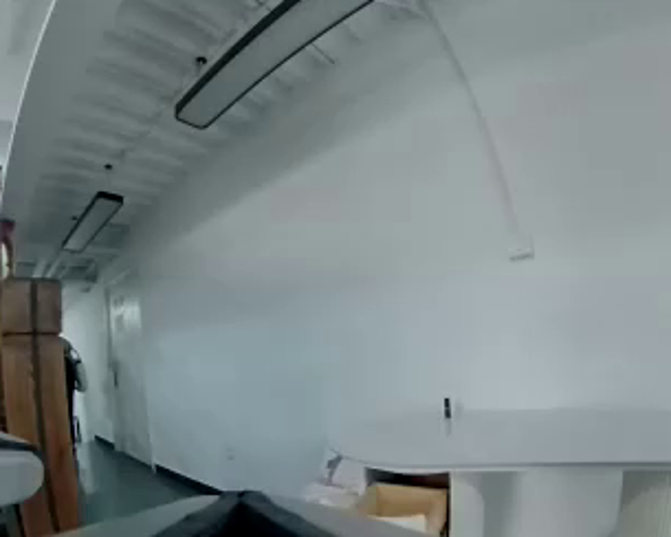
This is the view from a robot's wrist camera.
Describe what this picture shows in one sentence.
A tilted view of a white-walled room and hallway shows hanging ceiling lights, a pale table with a small dark object on it, an open cardboard-coloured box, and tall brown wooden-looking blocks on the left.
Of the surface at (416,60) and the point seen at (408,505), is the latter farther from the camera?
no
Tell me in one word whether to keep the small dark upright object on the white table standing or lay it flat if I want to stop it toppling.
Flat
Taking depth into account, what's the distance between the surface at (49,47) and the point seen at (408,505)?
around 2.22 m
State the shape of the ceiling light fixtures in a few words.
Long, thin rectangles
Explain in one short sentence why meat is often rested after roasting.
Resting helps the meat hold on to its juices when it is cut.
